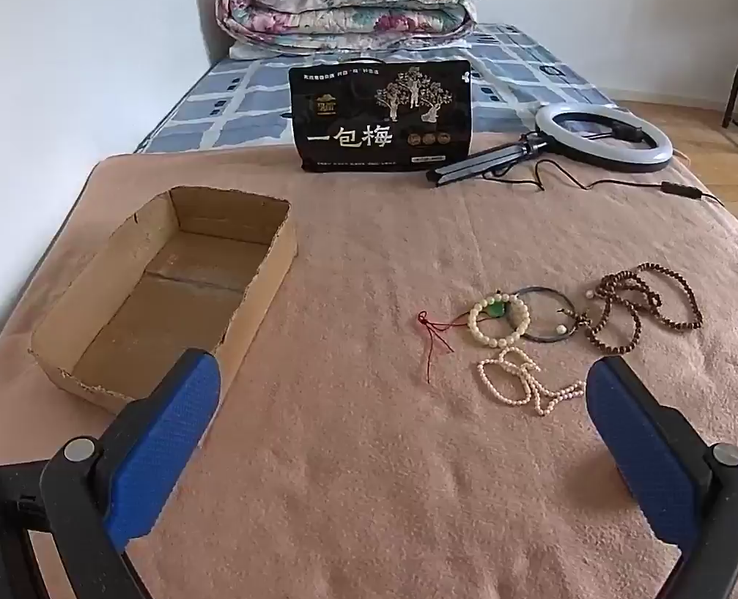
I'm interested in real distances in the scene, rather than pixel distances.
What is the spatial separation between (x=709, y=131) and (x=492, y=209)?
1736 mm

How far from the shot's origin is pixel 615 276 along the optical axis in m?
0.423

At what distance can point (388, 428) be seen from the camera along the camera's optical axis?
33.8 centimetres

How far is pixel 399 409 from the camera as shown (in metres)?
0.349

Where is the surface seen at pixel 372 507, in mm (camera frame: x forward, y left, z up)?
(295, -1, -148)

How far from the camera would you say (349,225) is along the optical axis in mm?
523

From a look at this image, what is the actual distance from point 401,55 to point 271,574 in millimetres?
1180

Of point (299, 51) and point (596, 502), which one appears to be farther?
point (299, 51)

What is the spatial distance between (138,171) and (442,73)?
1.568 ft

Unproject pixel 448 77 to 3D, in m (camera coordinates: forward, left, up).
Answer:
(0.520, -0.101, 0.281)

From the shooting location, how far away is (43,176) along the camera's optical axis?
0.490 m

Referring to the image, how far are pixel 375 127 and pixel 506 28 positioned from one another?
120.9 cm

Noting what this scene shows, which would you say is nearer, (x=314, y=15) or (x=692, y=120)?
(x=314, y=15)

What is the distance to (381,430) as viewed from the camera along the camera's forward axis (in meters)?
0.337

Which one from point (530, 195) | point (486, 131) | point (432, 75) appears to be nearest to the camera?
point (432, 75)

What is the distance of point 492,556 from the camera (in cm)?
26.2

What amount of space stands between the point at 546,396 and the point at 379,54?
1046 millimetres

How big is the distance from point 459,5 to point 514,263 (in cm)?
95.0

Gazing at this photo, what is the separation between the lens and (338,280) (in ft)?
1.502

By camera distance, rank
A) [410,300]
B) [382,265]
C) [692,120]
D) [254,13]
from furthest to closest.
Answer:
[692,120] → [254,13] → [382,265] → [410,300]

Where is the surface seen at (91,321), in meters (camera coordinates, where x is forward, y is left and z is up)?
(0.386, 0.273, -0.031)

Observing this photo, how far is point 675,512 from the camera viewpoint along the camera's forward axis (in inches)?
2.57

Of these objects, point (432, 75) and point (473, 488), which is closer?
point (473, 488)
